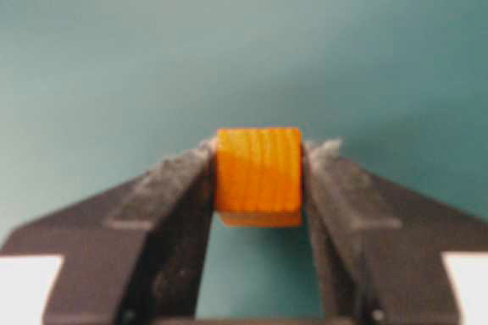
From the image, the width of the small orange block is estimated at 2.1 cm.
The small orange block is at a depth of 13.8 cm.
